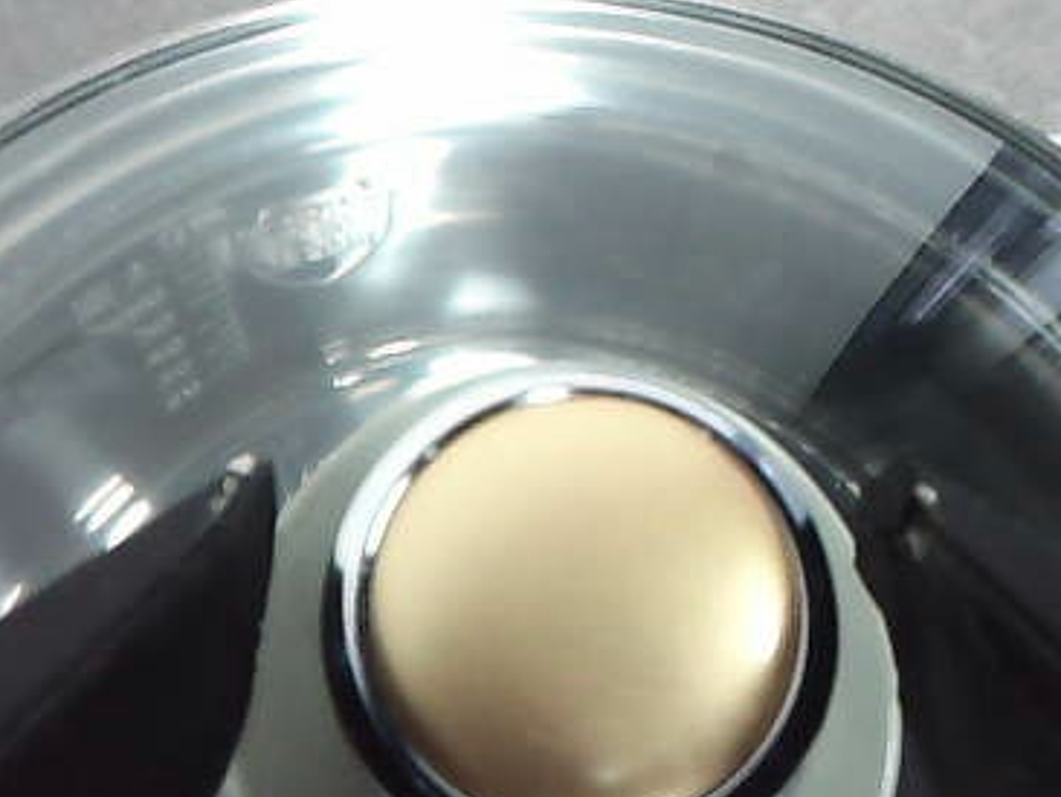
The knob less wide than 18 millimeters?
(A) Yes
(B) No
Answer: B
